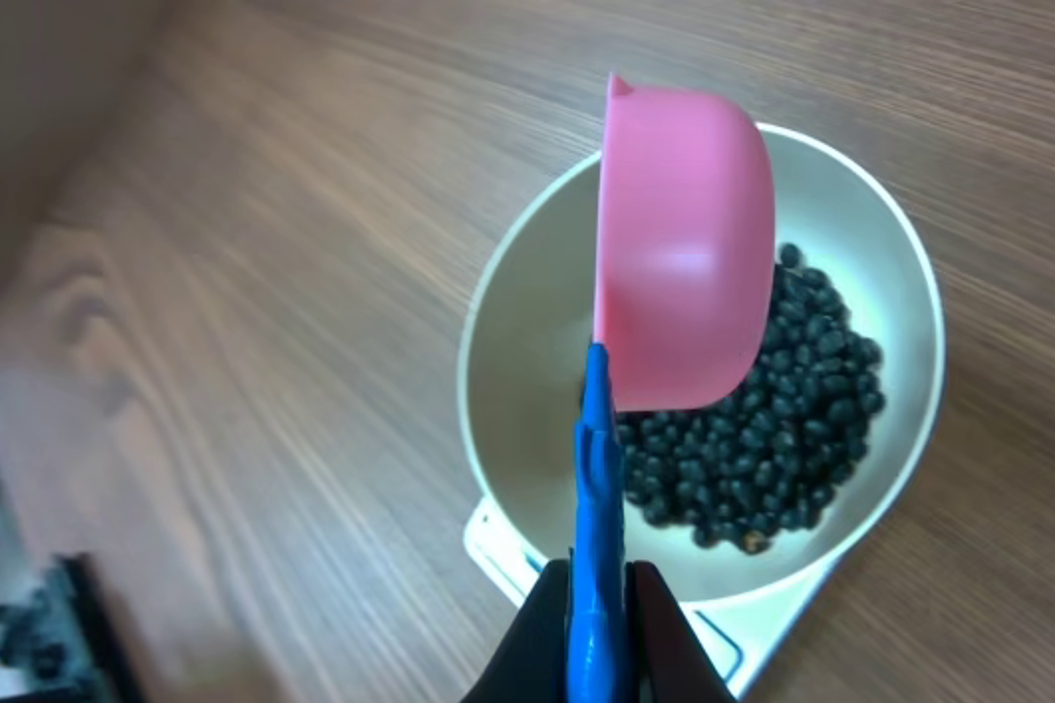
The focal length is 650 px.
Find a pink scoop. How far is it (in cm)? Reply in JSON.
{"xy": [684, 265], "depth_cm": 12.7}
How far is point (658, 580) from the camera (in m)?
0.08
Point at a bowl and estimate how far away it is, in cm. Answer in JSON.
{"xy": [839, 217], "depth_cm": 22.4}
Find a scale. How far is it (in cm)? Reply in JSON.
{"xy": [742, 628], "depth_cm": 25.8}
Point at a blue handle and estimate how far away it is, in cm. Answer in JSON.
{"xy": [601, 672], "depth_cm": 6.5}
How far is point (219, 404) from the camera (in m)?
0.49
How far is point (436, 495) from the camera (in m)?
0.37
